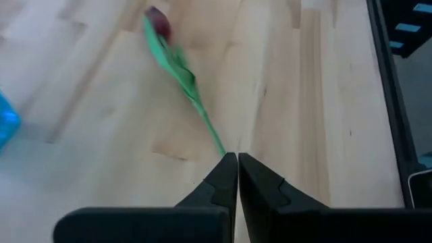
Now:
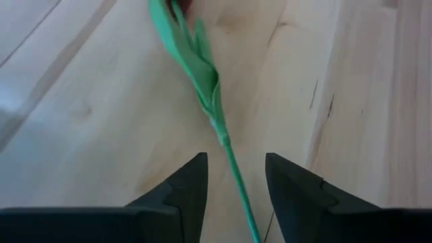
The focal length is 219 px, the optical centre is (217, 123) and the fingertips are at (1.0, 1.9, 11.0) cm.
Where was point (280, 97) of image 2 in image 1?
[234, 89]
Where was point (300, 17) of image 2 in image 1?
[241, 39]
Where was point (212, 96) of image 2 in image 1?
[193, 89]
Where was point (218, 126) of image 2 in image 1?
[198, 105]
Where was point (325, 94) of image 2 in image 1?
[261, 83]
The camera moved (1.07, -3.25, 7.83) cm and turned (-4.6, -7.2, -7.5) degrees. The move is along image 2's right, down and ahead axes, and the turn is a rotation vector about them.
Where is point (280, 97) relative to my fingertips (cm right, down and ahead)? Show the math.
In image 1: (234, 89)
Lens distortion: small
Corrected for the turn = (234, 89) rotated by (4.6, 7.2, 7.5) degrees = (268, 74)
Shift in y = 74 − 97 = -23 px
Pixels from centre = 74 − 123 = -49 px
Depth = (focal length × move down − pixels from centre × move ahead) / shift = (219 × (-3.25) − (-49) × 7.83) / (-23) = (-711.75 − (-383.67)) / (-23) = -328.08 / (-23) = 14.3 cm
Right of the camera = (x − centre x) × depth / focal length = (280 − 217) × 14.3 / 219 = 4.1 cm
Down from the camera = (y − centre y) × depth / focal length = (97 − 123) × 14.3 / 219 = -1.7 cm
Offset = (right, down, depth) − fingertips = (4.1, -1.7, 14.3) − (1.0, 1.9, 11.0) = (3.1, -3.6, 3.3) cm
If I closed now, would that point be between the fingertips? no
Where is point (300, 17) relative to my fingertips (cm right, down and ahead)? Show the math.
In image 1: (241, 39)
Lens distortion: small
Corrected for the turn = (241, 39) rotated by (4.6, 7.2, 7.5) degrees = (283, 22)
Shift in x = 283 − 300 = -17 px
Pixels from centre = 283 − 217 = 66 px
Depth = (focal length × move right − pixels from centre × move ahead) / shift = (219 × 1.07 − 66 × 7.83) / (-17) = (234.33 − 516.78) / (-17) = -282.45 / (-17) = 16.6 cm
Right of the camera = (x − centre x) × depth / focal length = (300 − 217) × 16.6 / 219 = 6.3 cm
Down from the camera = (y − centre y) × depth / focal length = (17 − 123) × 16.6 / 219 = -8.0 cm
Offset = (right, down, depth) − fingertips = (6.3, -8.0, 16.6) − (1.0, 1.9, 11.0) = (5.3, -9.9, 5.6) cm
If I closed now, would that point be between the fingertips? no
